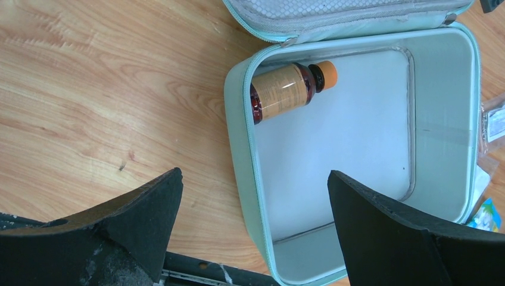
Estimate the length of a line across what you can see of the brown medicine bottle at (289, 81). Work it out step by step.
Actual size ≈ 4.0 cm
Opposite edges: (284, 67), (299, 106)
Apparent size = sqrt((299 - 284)^2 + (106 - 67)^2) = 42 px
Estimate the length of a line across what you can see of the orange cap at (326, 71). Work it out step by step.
Actual size ≈ 2.7 cm
Opposite edges: (324, 61), (331, 87)
Apparent size = sqrt((331 - 324)^2 + (87 - 61)^2) = 27 px
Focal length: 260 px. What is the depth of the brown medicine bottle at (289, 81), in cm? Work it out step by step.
Distance = focal length * actual size / apparent size = 260 * 4.0 / 42 = 24.8 cm
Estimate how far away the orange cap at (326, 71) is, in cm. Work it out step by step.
Distance = focal length * actual size / apparent size = 260 * 2.7 / 27 = 26.0 cm
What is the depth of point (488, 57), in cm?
37.4
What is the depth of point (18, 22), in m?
0.210
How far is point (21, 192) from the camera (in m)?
0.232
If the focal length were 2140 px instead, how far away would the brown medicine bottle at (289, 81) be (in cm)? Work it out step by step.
Distance = focal length * actual size / apparent size = 2140 * 4.0 / 42 = 203.8 cm
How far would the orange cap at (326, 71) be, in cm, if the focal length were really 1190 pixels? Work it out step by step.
Distance = focal length * actual size / apparent size = 1190 * 2.7 / 27 = 119.0 cm
